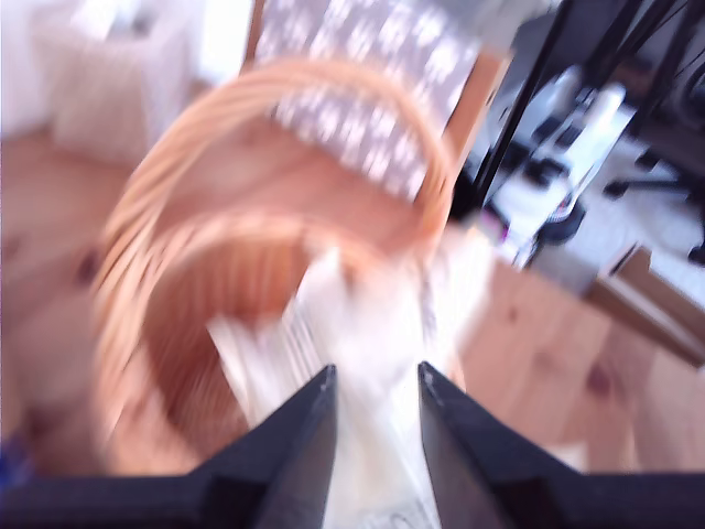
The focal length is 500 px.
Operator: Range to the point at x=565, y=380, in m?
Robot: 0.443 m
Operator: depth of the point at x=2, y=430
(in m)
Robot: 0.322 m
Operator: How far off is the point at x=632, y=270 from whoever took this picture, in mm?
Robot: 1556 mm
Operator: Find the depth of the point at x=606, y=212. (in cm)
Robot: 183.9 cm
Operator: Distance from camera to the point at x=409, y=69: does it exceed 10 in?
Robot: yes
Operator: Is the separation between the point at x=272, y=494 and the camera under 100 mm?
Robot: yes
